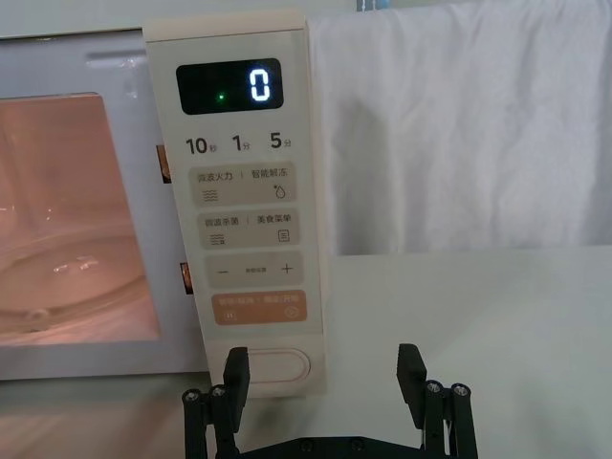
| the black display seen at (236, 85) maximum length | 0.05 meters. |
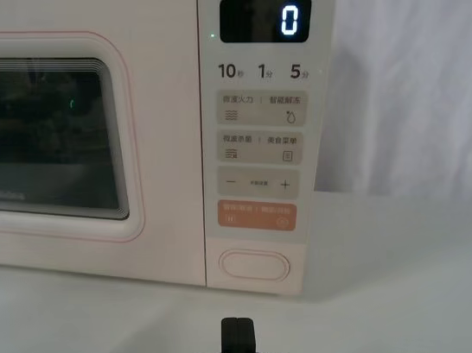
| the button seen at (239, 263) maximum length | 0.06 meters. |
